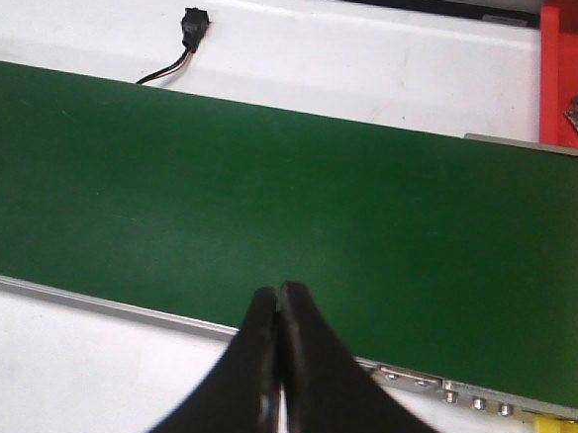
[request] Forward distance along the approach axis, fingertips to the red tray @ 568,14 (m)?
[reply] 0.345m
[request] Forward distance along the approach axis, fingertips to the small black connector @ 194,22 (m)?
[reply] 0.367m
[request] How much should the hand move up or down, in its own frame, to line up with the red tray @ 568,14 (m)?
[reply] up: 0.065m
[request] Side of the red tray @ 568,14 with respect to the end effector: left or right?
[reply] right
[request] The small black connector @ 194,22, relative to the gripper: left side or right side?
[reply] left
